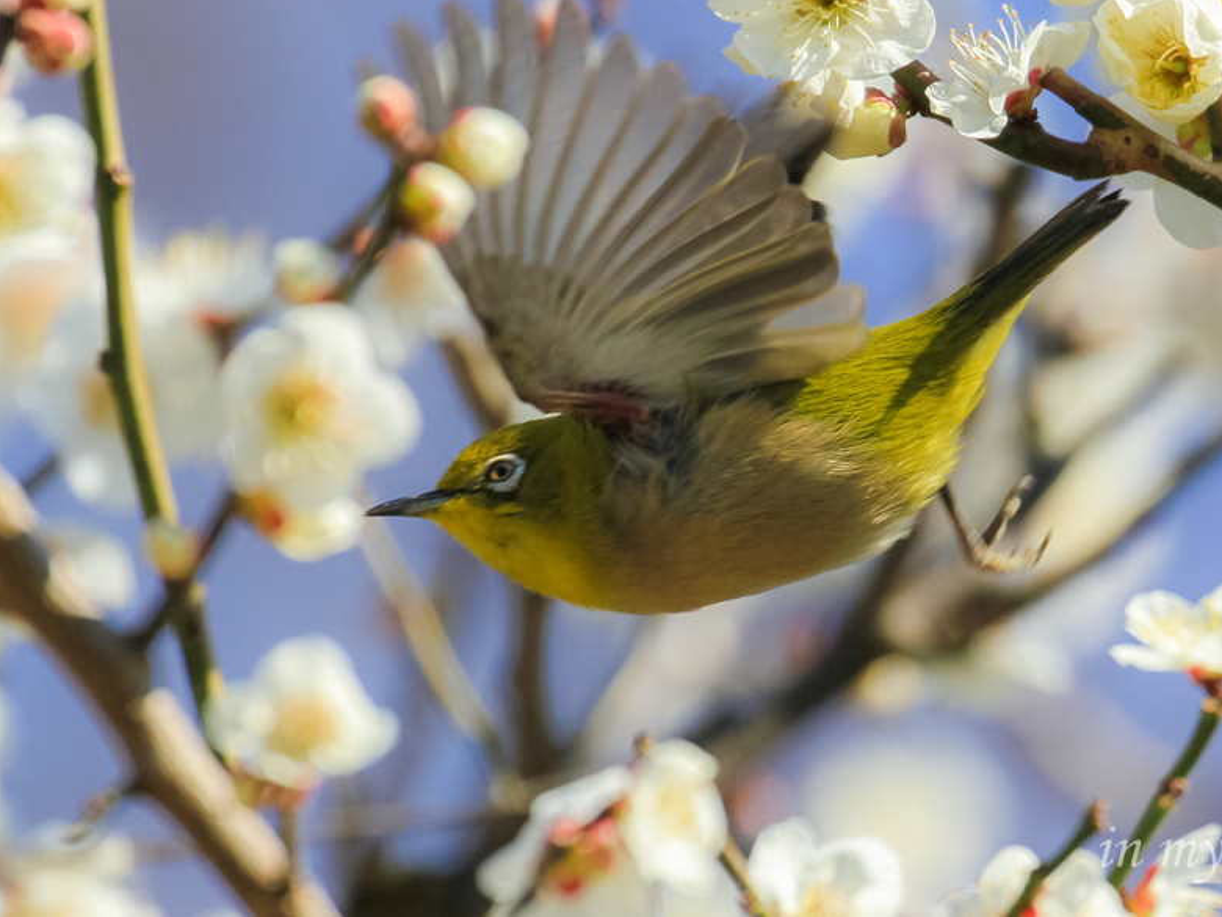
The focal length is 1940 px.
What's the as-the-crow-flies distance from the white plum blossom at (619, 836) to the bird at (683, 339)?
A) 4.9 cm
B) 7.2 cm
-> B)
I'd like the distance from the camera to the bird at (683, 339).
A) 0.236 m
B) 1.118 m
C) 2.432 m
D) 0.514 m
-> A)
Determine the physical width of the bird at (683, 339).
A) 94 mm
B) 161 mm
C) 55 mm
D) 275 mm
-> A)
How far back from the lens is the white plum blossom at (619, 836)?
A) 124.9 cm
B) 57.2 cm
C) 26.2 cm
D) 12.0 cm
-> C)
